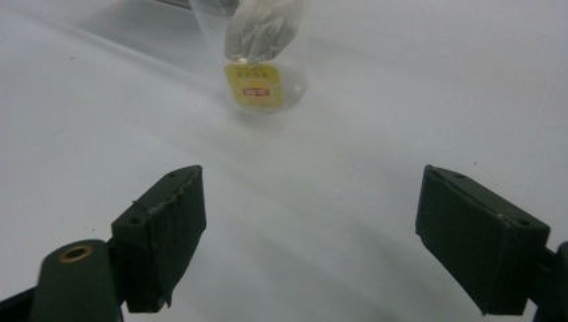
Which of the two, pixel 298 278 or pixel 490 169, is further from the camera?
pixel 490 169

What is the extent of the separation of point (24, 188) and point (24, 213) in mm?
17

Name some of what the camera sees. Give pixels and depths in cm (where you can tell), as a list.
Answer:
- glass (259, 61)
- white tea bag (263, 26): 13.3 cm

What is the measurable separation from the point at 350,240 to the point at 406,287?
27 millimetres

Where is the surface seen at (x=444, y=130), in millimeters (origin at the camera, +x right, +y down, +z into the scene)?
(85, -16, 153)

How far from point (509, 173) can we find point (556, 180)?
1.9 cm

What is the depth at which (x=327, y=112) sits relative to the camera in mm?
166

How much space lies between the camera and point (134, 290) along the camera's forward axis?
0.213ft

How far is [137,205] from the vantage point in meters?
0.068

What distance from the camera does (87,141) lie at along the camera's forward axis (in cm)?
16.5

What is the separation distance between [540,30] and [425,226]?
0.206 meters

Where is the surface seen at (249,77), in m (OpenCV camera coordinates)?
(-0.017, -0.043, 0.149)

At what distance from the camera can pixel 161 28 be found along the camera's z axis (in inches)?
9.24

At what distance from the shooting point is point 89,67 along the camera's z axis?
0.209 metres

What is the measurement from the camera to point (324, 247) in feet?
0.397

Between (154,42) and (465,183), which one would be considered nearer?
(465,183)

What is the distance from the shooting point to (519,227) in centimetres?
6.0

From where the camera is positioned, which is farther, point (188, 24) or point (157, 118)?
point (188, 24)
